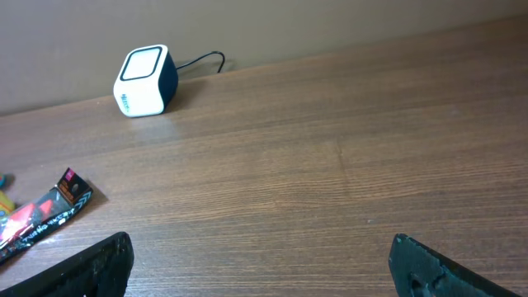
Input: After a horizontal mirror of the image, is the packet at (41, 216) found to the left or right of the scanner at (145, 81)?
Output: right
Input: If you push the scanner at (145, 81) sideways from its right side, as seen from the camera, does it move toward the gripper or away from the gripper?
Output: away from the gripper
Input: In a y-up frame laid over the photo, is the y component of the offset vector from the scanner at (145, 81) toward the packet at (41, 216) negative or positive?
Output: negative
Input: If I nudge the packet at (41, 216) horizontally to decrease its separation from the gripper, does it move right or left?
Output: right
Input: If a grayscale depth render shows close things white and distant things black, which would be whiter, the scanner at (145, 81) or the packet at (41, 216)?
Output: the packet
